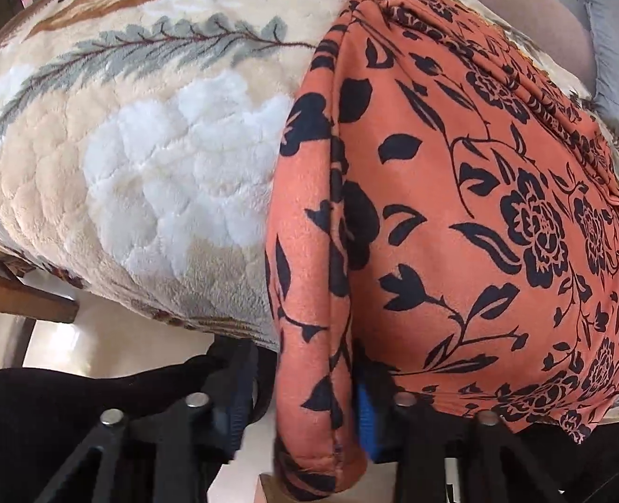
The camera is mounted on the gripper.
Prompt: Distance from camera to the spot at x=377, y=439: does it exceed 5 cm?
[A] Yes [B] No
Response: [A]

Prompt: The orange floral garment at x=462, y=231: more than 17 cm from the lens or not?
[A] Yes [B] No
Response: [B]

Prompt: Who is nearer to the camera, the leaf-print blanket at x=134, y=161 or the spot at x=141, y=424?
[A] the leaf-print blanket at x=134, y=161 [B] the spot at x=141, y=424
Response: [B]

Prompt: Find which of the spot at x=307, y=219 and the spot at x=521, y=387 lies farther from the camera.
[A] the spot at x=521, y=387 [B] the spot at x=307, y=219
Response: [A]

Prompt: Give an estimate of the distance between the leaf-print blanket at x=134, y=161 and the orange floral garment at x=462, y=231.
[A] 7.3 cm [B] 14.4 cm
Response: [B]

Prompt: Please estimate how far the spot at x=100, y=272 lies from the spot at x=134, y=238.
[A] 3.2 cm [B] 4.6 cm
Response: [A]

